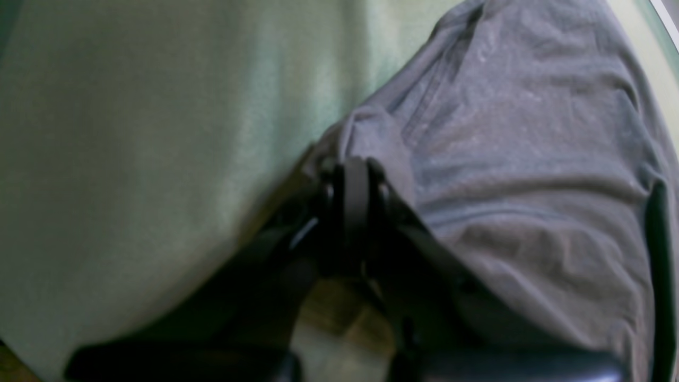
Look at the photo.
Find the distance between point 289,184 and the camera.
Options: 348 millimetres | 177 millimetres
177 millimetres

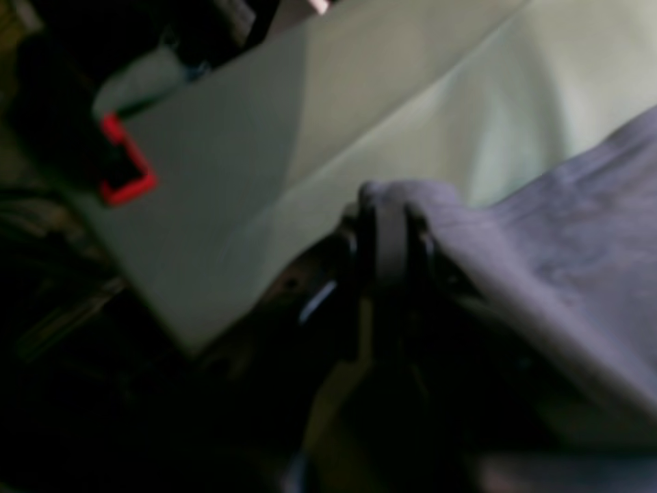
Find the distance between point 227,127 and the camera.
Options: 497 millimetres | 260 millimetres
260 millimetres

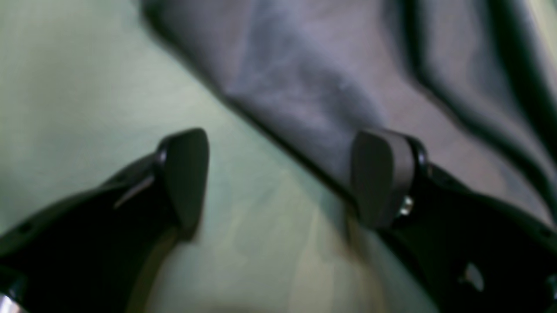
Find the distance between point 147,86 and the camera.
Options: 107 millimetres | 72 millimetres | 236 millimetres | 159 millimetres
107 millimetres

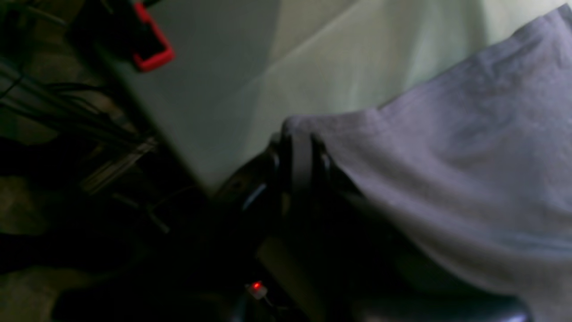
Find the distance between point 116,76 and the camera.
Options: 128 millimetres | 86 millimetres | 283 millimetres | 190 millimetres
190 millimetres

